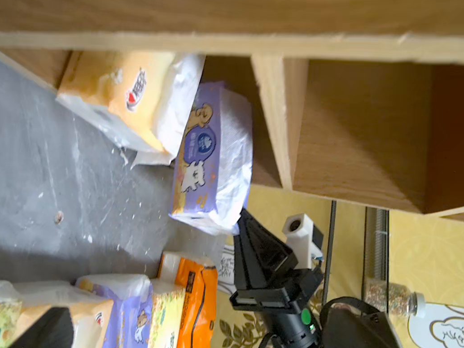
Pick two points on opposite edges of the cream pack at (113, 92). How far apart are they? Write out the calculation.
Real size ~ 9.9 cm
Opposite edges: (61, 77), (189, 115)
Size in pixels = sqrt((189 - 61)**2 + (115 - 77)**2) = 134 px
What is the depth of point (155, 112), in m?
0.229
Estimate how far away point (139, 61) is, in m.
0.203
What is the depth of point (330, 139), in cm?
38.1
